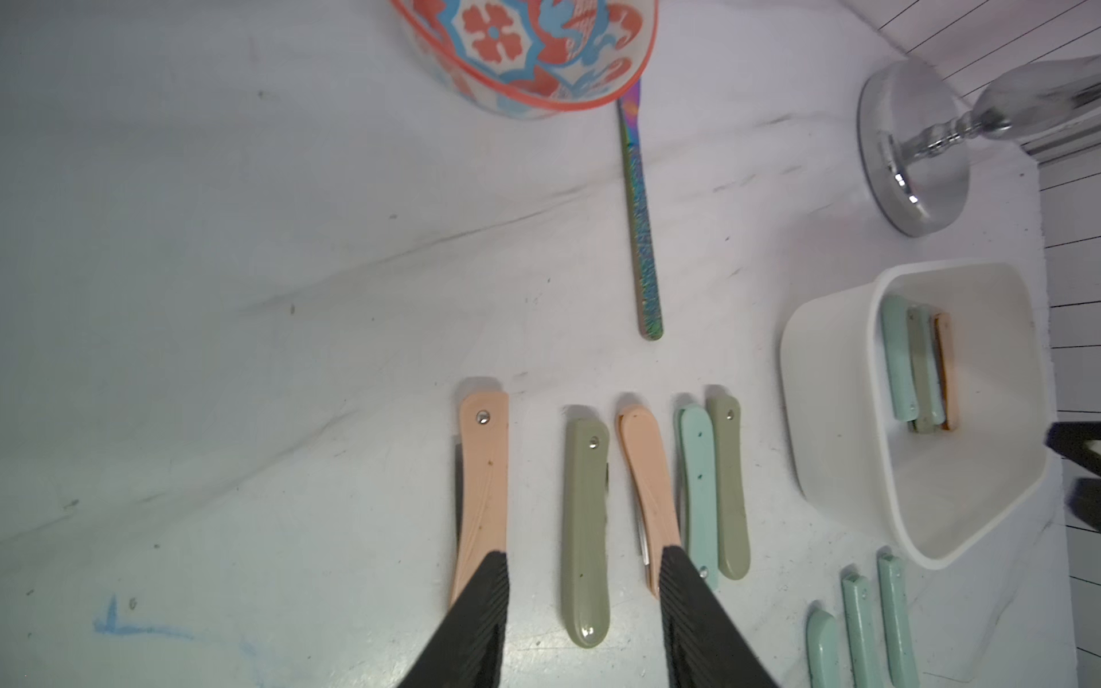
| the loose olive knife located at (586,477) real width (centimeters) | 2.1 |
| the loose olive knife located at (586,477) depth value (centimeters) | 18.6 |
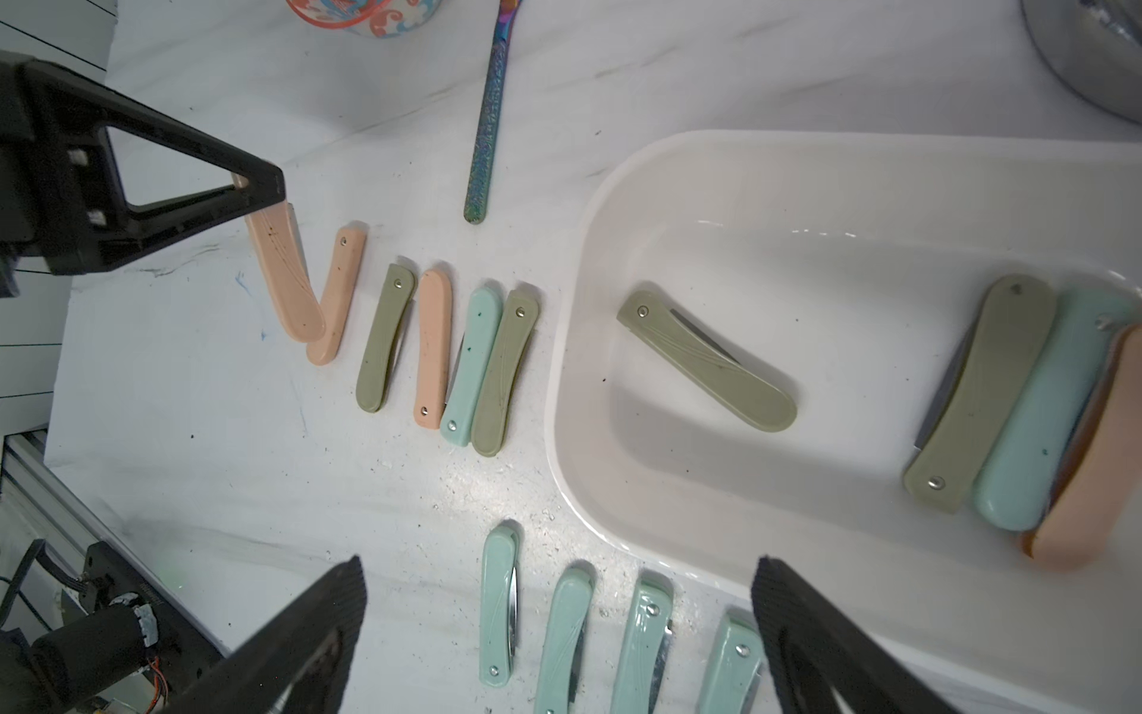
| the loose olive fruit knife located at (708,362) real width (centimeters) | 2.2 |
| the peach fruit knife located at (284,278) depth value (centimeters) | 22.5 |
